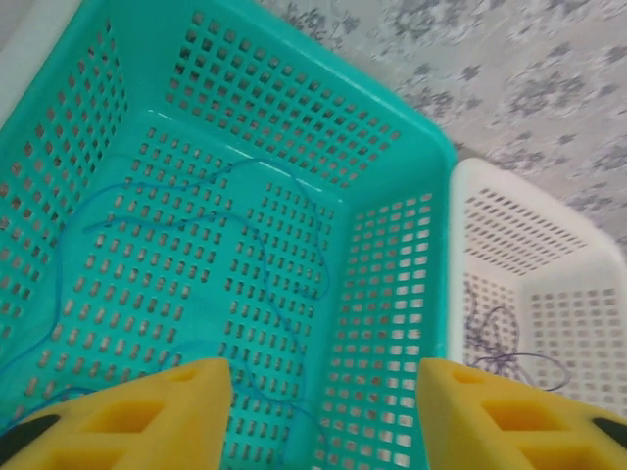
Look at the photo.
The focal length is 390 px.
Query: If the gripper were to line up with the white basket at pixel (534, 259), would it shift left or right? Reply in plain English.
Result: For alignment with the white basket at pixel (534, 259), the direction of travel is right.
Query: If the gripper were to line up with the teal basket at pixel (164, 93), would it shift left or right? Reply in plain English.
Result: For alignment with the teal basket at pixel (164, 93), the direction of travel is left.
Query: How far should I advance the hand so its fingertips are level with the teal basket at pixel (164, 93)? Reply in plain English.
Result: Along where the gripper points, the separation between its tips and the teal basket at pixel (164, 93) is 8.9 in.
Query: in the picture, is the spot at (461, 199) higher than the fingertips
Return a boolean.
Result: True.
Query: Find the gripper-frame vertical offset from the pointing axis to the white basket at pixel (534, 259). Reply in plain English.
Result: The gripper's vertical error to the white basket at pixel (534, 259), expressed in its own frame, is 5.2 in down.
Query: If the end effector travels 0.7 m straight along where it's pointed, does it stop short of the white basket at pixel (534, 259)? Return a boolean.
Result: False
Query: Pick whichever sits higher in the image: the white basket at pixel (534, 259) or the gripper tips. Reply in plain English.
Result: The white basket at pixel (534, 259) is higher in the image.
